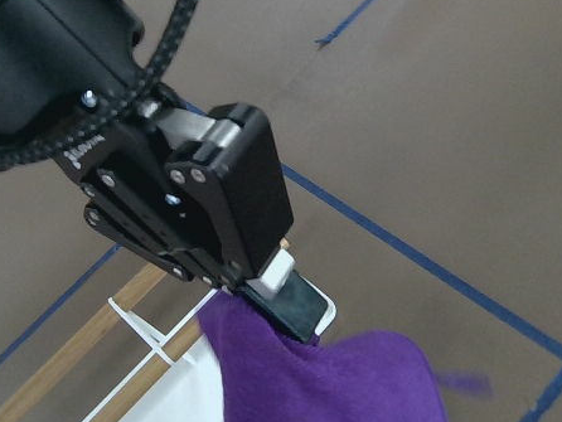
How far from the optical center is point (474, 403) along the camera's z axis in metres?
0.43

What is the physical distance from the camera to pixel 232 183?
0.16 m

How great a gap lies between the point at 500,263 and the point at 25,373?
1.517ft

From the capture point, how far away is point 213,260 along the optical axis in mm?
195

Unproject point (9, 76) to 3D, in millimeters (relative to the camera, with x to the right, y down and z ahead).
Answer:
(-69, -34, 144)

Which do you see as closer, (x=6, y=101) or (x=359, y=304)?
(x=6, y=101)

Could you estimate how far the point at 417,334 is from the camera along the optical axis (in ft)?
1.55

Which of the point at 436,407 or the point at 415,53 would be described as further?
the point at 415,53

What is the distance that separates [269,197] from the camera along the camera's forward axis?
0.590 ft

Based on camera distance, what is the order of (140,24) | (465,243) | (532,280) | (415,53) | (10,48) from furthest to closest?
(415,53) → (465,243) → (532,280) → (140,24) → (10,48)

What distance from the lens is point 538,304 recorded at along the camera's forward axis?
0.46m

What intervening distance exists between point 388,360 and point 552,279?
325mm

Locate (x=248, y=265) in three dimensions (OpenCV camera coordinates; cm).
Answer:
(-1.0, 1.8, 18.9)

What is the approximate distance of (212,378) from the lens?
51.0 centimetres

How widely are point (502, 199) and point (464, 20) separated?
0.23m

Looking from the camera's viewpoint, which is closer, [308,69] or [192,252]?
[192,252]

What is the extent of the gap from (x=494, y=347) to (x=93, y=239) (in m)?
0.42

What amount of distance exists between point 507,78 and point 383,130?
127mm

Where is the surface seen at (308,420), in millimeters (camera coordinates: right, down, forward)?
(7, 58, 165)

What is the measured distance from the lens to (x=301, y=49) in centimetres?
69.8

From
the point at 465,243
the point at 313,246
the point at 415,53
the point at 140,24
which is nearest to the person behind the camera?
the point at 140,24

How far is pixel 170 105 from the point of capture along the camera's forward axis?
161 mm

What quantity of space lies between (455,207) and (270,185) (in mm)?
379
